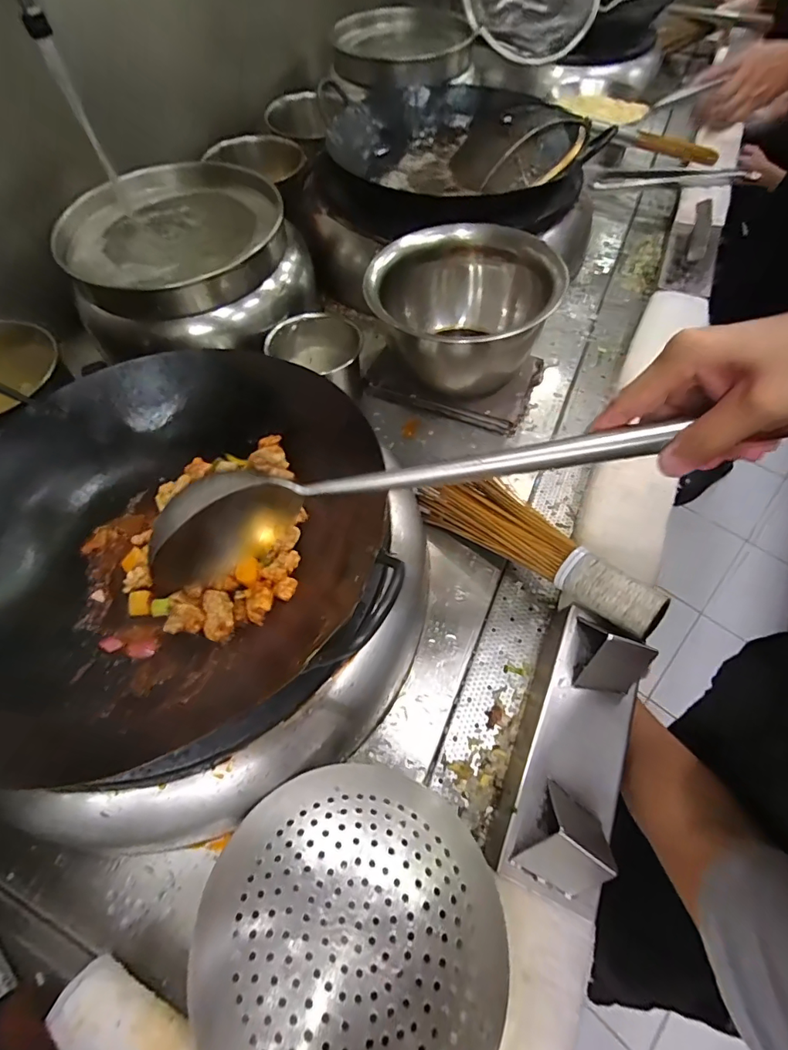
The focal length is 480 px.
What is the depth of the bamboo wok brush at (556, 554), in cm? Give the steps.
Edges: (424, 488), (659, 622)
Physical span parallel to the image plane: about 30.1 cm
Span in the image = sqrt((659 - 424)^2 + (622 - 488)^2) = 271 px
Distance = focal length * physical span / span in the image = 480 * 30.1 / 271 = 53.3 cm
